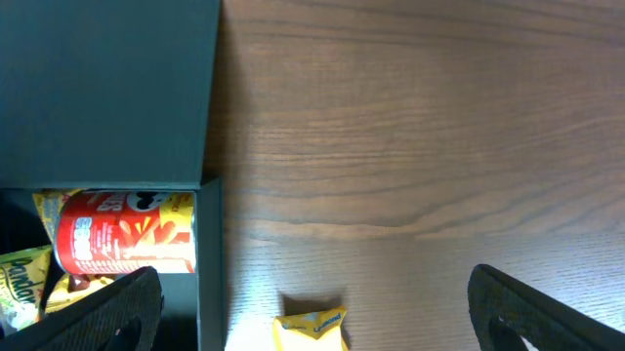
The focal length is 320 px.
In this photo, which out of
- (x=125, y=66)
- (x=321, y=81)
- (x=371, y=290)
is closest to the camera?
(x=125, y=66)

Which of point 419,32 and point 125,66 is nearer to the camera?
point 125,66

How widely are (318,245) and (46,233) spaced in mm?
256

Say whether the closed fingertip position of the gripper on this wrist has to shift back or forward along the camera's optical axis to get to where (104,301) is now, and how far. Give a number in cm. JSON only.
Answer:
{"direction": "back", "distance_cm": 2.4}

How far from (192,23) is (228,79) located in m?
0.05

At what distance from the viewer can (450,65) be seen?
0.31m

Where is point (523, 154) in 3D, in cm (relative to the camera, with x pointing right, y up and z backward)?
(22.0, 2.0, -32.2)

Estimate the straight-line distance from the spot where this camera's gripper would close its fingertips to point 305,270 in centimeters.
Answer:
23.3

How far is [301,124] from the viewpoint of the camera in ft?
0.99

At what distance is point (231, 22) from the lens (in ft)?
0.94

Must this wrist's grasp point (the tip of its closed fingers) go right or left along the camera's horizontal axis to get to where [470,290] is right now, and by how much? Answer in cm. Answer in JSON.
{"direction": "right", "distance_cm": 4.9}

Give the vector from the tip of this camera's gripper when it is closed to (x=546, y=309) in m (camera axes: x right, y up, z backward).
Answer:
(0.050, 0.006, 0.029)

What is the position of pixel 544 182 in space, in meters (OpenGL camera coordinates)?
(0.245, -0.009, -0.328)

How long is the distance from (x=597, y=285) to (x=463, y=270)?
15.7cm

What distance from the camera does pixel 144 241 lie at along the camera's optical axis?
232 millimetres

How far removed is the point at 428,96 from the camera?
0.31m

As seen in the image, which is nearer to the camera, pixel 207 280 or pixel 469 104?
pixel 207 280

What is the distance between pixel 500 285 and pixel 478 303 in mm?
14

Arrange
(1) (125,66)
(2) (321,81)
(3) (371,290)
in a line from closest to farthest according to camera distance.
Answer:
(1) (125,66) < (2) (321,81) < (3) (371,290)

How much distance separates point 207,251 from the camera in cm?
25.4

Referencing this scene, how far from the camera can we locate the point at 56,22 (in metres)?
0.25

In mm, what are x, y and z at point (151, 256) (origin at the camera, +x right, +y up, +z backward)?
(-117, -62, -234)

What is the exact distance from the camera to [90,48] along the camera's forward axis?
250 millimetres

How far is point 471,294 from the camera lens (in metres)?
0.10

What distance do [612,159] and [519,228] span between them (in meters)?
0.12

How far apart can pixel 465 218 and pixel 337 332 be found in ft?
0.56
